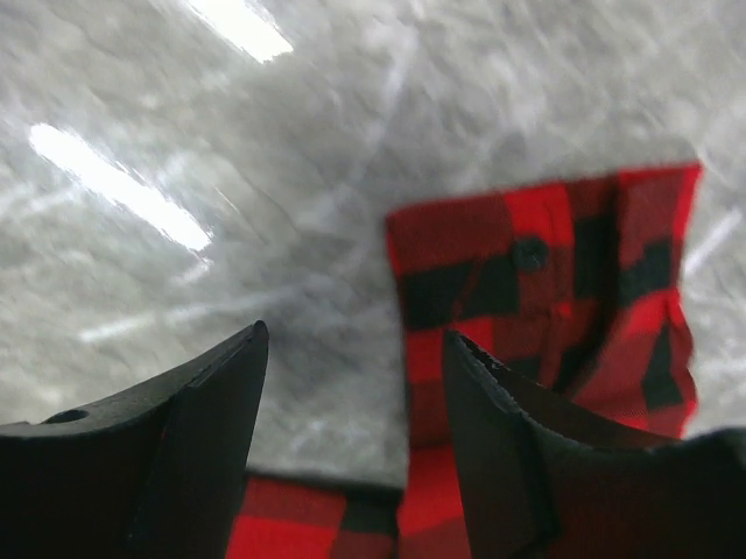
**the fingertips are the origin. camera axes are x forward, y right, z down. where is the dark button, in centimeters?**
(-0.2, 5.7, -2.8)

